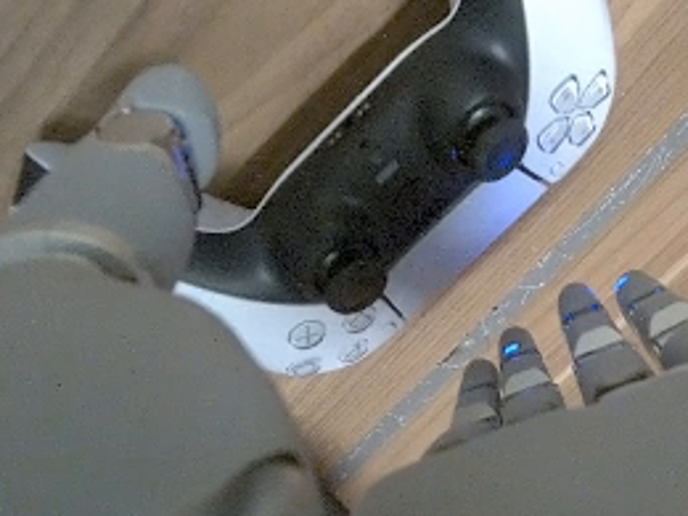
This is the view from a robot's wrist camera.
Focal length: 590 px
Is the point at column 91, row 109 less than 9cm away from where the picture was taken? no
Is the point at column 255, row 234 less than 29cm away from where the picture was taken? yes
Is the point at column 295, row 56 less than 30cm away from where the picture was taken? yes
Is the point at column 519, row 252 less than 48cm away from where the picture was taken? yes
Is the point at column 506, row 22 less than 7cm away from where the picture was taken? no
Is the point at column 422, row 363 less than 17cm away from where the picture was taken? no
